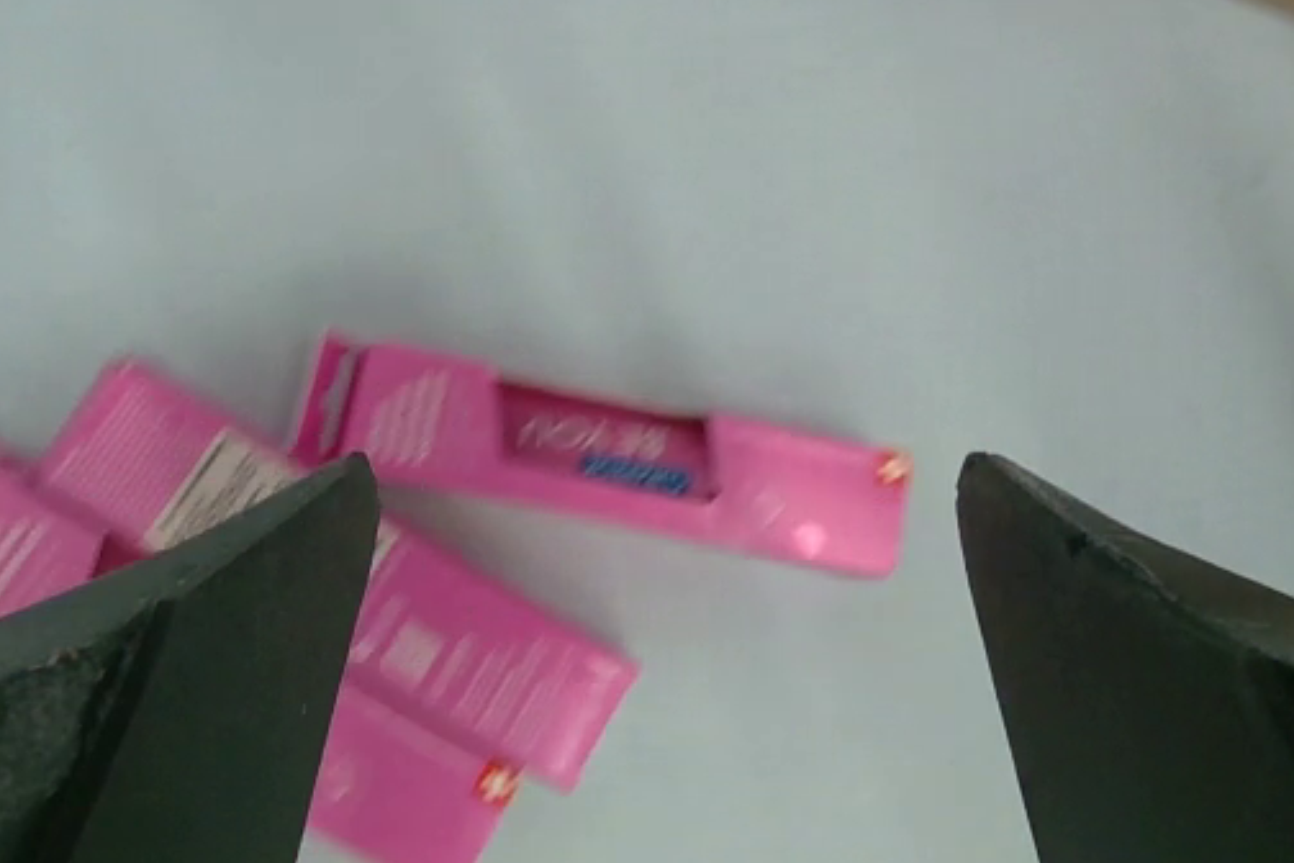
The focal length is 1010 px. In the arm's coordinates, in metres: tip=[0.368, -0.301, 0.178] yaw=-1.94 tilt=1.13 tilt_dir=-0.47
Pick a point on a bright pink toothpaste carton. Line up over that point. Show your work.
Bright pink toothpaste carton: at (437, 419)
Going straight down, the gripper lands at: (564, 543)
Gap right in the picture ≈ -0.038 m
Gap up in the picture ≈ 0.031 m
Picture right, in the arm's axes = (cos(yaw), sin(yaw)) = (cos(-1.94), sin(-1.94)) = (-0.361, -0.933)
Picture up, in the arm's axes = (-sin(yaw), cos(yaw)) = (0.933, -0.361)
Move = gap right × picture right + gap up × picture up = -0.038 × (-0.361, -0.933) + 0.031 × (0.933, -0.361) = (0.043, 0.024) m
Target = tip + move = (0.368, -0.301) + (0.043, 0.024) = (0.411, -0.277) m
Distance to move = √(0.043² + 0.024²) = 0.049 m
Lined up before moving (within 0.02 m)? 0.049 ≥ 0.02, so no
